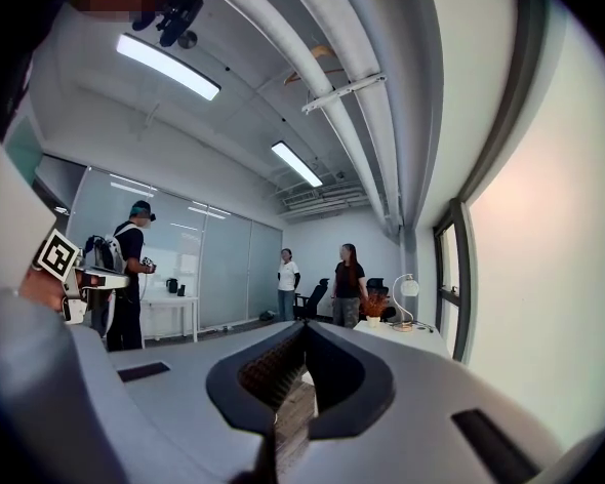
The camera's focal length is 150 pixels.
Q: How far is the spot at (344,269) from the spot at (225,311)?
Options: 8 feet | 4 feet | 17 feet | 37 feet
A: 8 feet
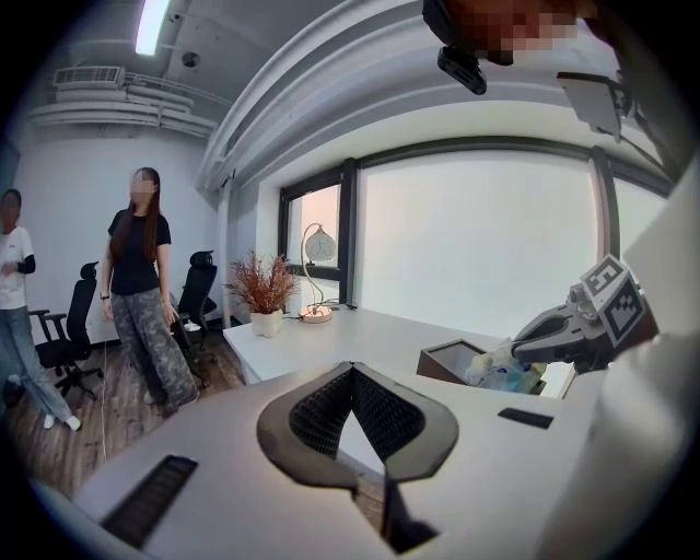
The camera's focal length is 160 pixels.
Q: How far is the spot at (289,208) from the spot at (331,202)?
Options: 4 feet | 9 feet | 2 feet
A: 2 feet
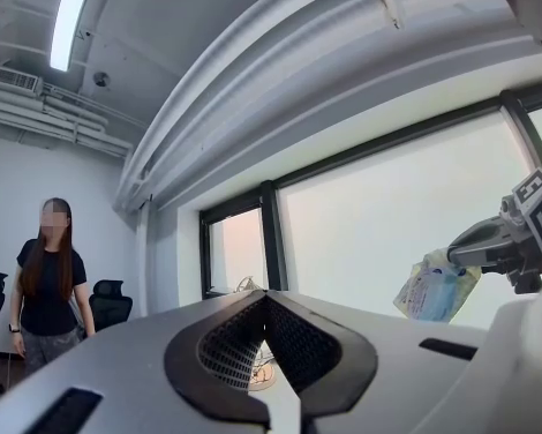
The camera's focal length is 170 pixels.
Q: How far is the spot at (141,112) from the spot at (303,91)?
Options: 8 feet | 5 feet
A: 8 feet
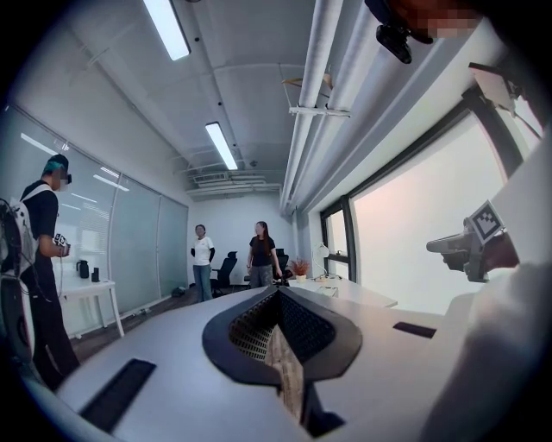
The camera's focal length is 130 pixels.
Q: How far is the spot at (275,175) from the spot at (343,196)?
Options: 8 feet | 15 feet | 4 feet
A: 8 feet
